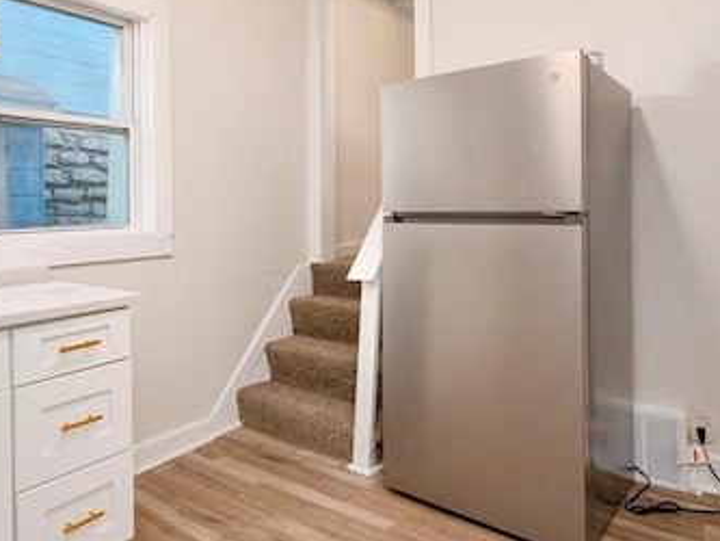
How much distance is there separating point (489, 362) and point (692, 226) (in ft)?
3.71

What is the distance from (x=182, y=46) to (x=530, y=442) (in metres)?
2.25

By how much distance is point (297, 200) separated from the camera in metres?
3.48

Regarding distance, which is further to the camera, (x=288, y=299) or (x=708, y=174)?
(x=288, y=299)

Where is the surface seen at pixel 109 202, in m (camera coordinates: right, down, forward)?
(-1.17, -0.32, 2.47)

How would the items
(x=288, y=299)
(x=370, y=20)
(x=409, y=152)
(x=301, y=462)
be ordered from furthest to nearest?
(x=370, y=20) → (x=288, y=299) → (x=301, y=462) → (x=409, y=152)

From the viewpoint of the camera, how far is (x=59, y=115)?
7.12ft

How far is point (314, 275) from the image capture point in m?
3.52

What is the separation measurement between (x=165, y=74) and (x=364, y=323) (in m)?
1.48

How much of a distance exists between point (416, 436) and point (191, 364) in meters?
1.15

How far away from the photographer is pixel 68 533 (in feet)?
5.39

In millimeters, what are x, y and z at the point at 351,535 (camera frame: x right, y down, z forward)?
(-53, 923, 2140)

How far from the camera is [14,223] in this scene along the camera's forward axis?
207cm

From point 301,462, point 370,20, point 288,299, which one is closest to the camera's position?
point 301,462

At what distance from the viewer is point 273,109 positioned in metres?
3.21

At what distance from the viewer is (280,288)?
3368mm

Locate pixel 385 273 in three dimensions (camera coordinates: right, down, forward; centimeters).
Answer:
(9, 0, 233)

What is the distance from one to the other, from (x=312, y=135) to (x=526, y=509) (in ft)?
7.65

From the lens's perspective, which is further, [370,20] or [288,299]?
[370,20]

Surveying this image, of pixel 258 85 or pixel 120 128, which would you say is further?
pixel 258 85

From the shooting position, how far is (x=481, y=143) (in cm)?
205

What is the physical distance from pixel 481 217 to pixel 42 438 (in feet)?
5.20

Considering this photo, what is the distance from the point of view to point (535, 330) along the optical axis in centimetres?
202
